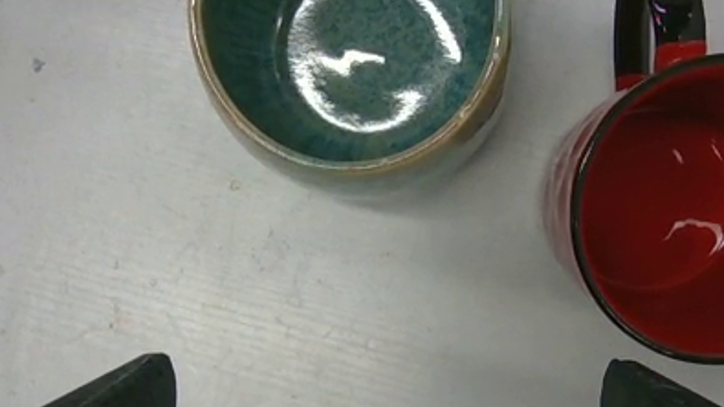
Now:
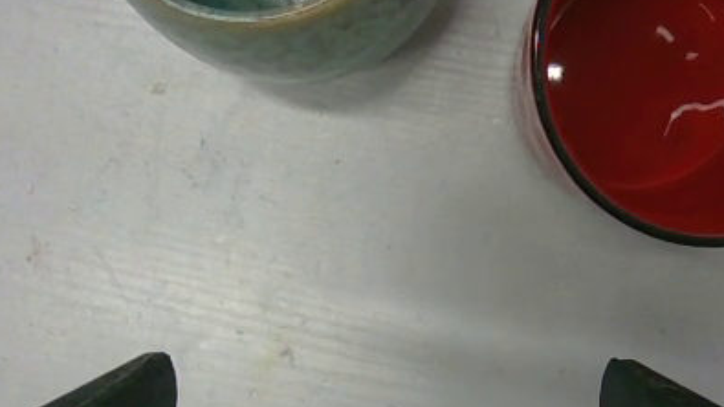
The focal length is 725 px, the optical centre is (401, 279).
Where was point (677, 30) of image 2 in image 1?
[687, 155]
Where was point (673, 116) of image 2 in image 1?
[675, 226]
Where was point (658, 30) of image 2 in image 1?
[673, 151]
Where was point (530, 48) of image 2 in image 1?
[569, 203]
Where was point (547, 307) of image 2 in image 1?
[563, 385]
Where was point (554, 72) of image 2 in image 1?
hidden
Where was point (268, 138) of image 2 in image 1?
[328, 232]
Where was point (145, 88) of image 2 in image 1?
[223, 184]
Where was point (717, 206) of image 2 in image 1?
[714, 320]
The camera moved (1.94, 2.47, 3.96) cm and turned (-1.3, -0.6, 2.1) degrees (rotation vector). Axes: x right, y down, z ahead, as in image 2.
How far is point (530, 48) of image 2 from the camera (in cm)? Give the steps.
Match in image 1: (569, 203)
Lens distortion: small
With the camera's turn undone = (569, 203) rotated by (1.3, 0.6, -2.1) degrees = (574, 180)
Parallax in y = 180 − 48 = 132 px
Pixels from centre = 180 − 279 = -99 px
Depth = (focal length × move down − pixels from centre × move ahead) ÷ parallax = (725 × 2.47 − (-99) × 3.96) ÷ 132 = (1790.75 − (-392.04)) ÷ 132 = 2182.79 ÷ 132 = 16.5 cm
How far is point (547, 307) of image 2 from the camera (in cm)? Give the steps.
Match in image 1: (563, 385)
Lens distortion: small
With the camera's turn undone = (563, 385) rotated by (1.3, 0.6, -2.1) degrees = (574, 362)
Parallax in y = 362 − 307 = 55 px
Pixels from centre = 362 − 279 = 83 px
Depth = (focal length × move down − pixels from centre × move ahead) ÷ parallax = (725 × 2.47 − 83 × 3.96) ÷ 55 = (1790.75 − 328.68) ÷ 55 = 1462.07 ÷ 55 = 26.6 cm
